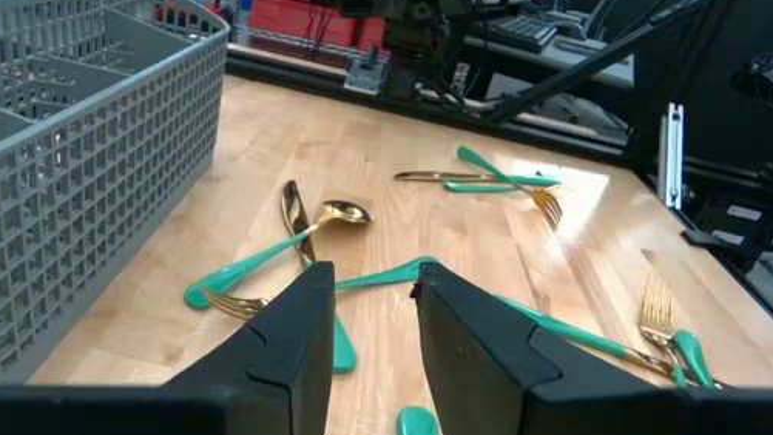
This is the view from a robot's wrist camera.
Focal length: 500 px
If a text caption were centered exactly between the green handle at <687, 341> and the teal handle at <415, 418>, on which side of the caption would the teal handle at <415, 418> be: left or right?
left

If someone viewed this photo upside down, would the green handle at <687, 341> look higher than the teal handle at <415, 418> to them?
no

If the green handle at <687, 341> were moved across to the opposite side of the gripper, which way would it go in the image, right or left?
left

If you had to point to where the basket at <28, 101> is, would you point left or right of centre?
left

